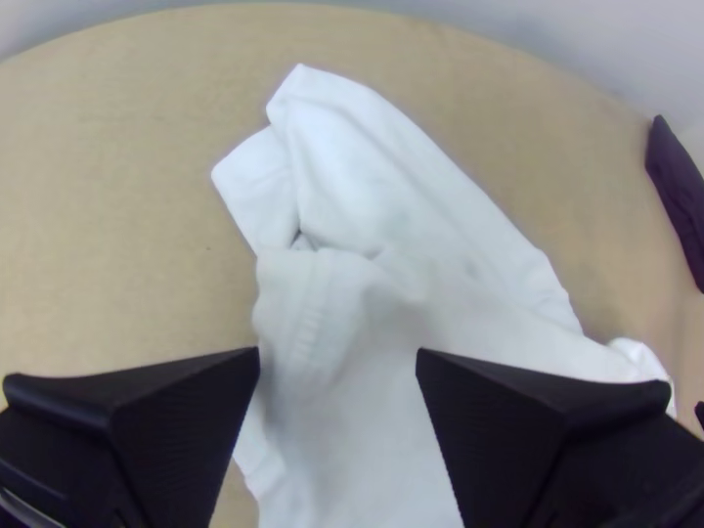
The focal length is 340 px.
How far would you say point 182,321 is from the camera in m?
0.184

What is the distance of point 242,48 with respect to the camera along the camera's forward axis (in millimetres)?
232

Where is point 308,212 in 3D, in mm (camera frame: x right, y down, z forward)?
(-25, -29, 190)

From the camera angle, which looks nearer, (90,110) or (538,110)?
(90,110)

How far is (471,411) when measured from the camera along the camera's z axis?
0.074 meters

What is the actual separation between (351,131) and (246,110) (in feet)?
0.282

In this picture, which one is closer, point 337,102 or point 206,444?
point 206,444

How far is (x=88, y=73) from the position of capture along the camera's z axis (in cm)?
19.7

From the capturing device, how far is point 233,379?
8.8 cm

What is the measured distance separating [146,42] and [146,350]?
0.874 feet

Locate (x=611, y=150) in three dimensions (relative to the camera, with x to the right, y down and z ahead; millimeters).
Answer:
(341, -150, 325)

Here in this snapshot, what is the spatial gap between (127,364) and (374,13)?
1.229 ft

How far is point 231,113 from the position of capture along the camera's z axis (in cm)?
21.8

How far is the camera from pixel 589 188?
293 millimetres

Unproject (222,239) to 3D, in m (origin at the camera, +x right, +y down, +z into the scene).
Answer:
(-0.080, -0.016, 0.199)

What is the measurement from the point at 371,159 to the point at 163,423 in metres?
0.178

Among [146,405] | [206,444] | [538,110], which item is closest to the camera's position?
[146,405]

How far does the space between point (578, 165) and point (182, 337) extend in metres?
0.396

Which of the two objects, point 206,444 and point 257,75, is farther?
point 257,75

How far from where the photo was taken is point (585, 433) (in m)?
0.040

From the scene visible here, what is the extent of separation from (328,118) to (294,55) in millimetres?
104

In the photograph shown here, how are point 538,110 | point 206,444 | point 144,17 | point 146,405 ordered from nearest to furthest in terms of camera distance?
point 146,405, point 206,444, point 144,17, point 538,110

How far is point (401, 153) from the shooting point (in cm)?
21.2
